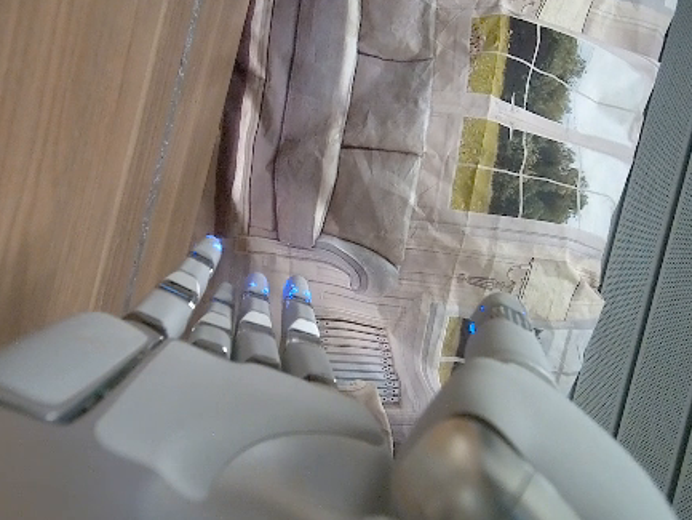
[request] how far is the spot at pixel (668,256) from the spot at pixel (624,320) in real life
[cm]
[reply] 24.3 cm
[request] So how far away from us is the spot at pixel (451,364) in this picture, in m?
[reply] 0.730 m
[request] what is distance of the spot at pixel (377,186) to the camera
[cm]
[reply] 66.4 cm
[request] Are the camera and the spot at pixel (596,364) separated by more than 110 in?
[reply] Nope
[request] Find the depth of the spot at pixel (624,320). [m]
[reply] 1.411 m
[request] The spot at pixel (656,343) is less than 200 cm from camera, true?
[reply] Yep
